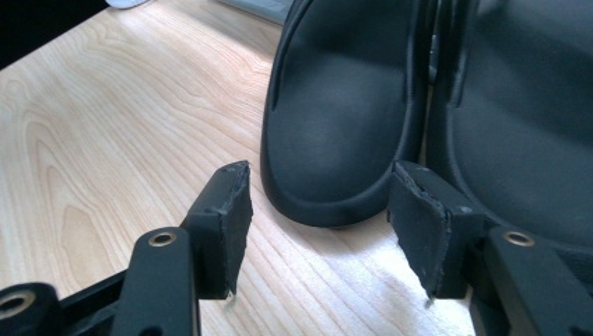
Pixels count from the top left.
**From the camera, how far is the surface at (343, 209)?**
about 14.3 centimeters

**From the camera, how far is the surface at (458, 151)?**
about 12.6 centimeters

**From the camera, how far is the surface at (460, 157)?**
about 12.5 centimeters

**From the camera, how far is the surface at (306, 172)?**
about 15.7 centimeters

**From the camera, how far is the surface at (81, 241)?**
about 20.0 centimeters

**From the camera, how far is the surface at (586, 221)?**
about 10.2 centimeters

